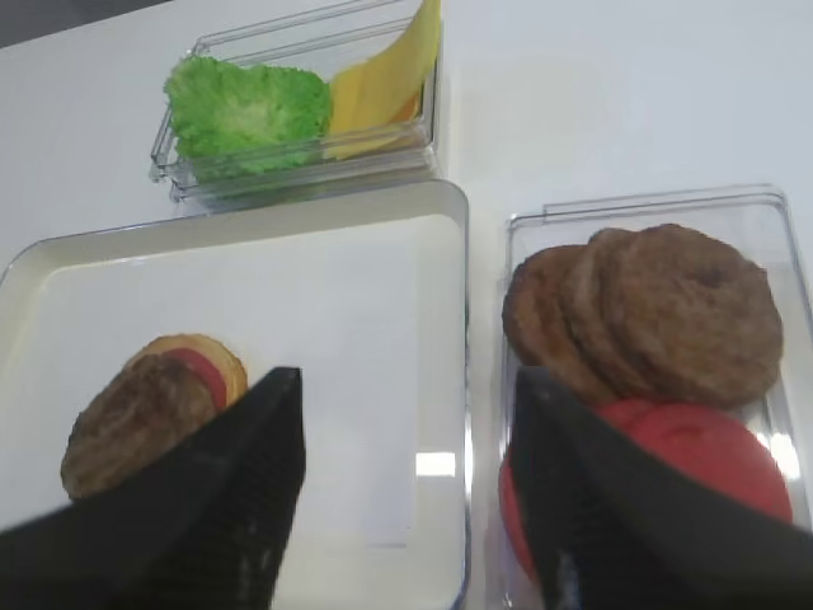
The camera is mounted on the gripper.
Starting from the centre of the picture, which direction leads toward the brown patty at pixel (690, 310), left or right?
right
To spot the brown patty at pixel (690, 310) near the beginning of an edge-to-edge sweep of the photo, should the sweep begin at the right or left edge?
right
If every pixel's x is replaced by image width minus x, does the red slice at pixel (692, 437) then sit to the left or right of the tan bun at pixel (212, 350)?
left
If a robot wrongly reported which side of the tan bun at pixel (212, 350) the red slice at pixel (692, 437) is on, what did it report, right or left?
left
